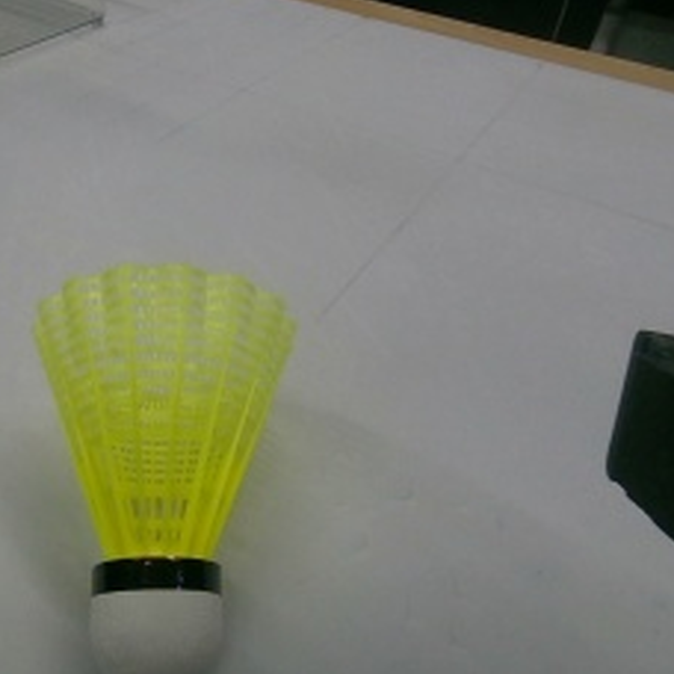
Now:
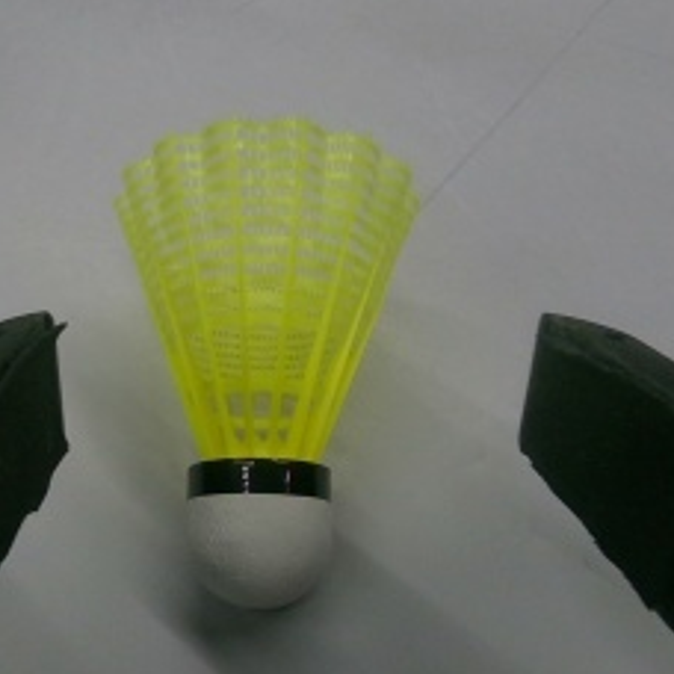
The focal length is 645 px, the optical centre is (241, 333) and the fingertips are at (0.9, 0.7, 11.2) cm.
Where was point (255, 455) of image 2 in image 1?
[150, 553]
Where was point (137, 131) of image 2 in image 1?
[68, 250]
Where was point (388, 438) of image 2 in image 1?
[283, 533]
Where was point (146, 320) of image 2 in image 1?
[60, 433]
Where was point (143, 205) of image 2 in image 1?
[54, 334]
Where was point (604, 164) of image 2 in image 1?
[479, 276]
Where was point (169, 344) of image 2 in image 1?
[77, 456]
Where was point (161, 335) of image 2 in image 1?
[70, 448]
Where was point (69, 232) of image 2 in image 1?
out of view
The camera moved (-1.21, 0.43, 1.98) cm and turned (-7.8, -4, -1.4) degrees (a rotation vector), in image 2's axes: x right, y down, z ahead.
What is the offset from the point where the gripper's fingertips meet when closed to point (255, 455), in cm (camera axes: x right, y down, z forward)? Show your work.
In image 1: (150, 553)
Lens distortion: small
Without the rotation = (150, 553) rotated by (7.8, 4, 1.4) degrees = (194, 456)
Disparity in x = 194 - 255 = -61 px
Pixels from centre = 194 - 241 = -47 px
Depth = (focal length × move right - pixels from centre × move ahead) / disparity = (645 × (-1.21) - (-47) × 1.98) / (-61) = (-780.45 - (-93.06)) / (-61) = -687.39 / (-61) = 11.3 cm
Right of the camera = (x - centre x) × depth / focal length = (255 - 241) × 11.3 / 645 = 0.2 cm
Down from the camera = (y - centre y) × depth / focal length = (455 - 333) × 11.3 / 645 = 2.1 cm
Offset = (right, down, depth) - fingertips = (0.2, 2.1, 11.3) - (0.9, 0.7, 11.2) = (-0.7, 1.4, 0.1) cm
Between the fingers? maybe
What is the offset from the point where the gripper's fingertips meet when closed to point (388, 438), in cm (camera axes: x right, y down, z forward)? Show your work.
In image 1: (283, 533)
Lens distortion: small
Without the rotation = (283, 533) rotated by (7.8, 4, 1.4) degrees = (323, 443)
Disparity in x = 323 - 388 = -65 px
Pixels from centre = 323 - 241 = 82 px
Depth = (focal length × move right - pixels from centre × move ahead) / disparity = (645 × (-1.21) - 82 × 1.98) / (-65) = (-780.45 - 162.36) / (-65) = -942.81 / (-65) = 14.5 cm
Right of the camera = (x - centre x) × depth / focal length = (388 - 241) × 14.5 / 645 = 3.3 cm
Down from the camera = (y - centre y) × depth / focal length = (438 - 333) × 14.5 / 645 = 2.4 cm
Offset = (right, down, depth) - fingertips = (3.3, 2.4, 14.5) - (0.9, 0.7, 11.2) = (2.4, 1.7, 3.3) cm
Between the fingers? no
